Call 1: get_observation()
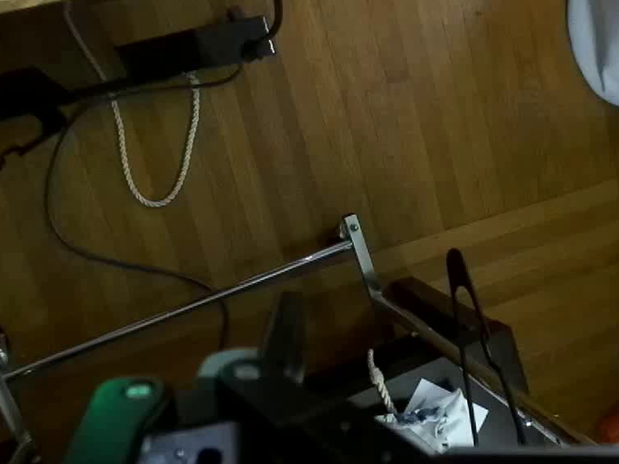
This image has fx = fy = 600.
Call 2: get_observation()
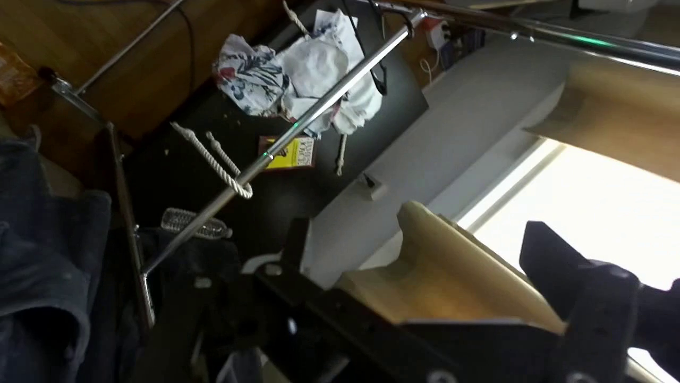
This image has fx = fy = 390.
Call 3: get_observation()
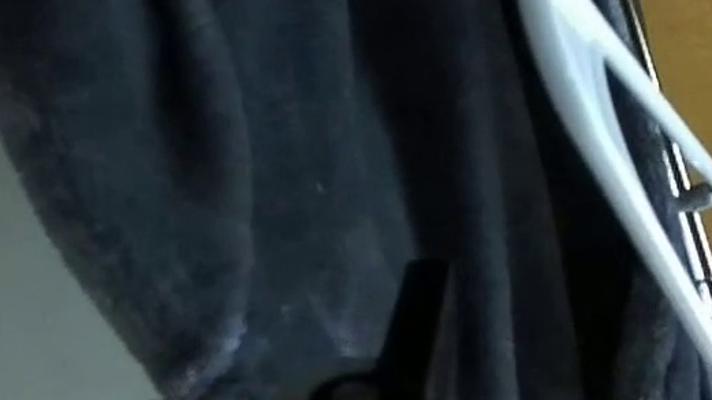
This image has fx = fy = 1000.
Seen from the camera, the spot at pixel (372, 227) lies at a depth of 0.7 feet.
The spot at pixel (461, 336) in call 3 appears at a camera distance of 0.8 feet.
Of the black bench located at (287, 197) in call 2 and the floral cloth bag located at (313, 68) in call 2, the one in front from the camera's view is the floral cloth bag.
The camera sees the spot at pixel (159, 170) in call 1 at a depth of 4.0 feet.
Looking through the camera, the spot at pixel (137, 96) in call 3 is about 0.6 feet away.
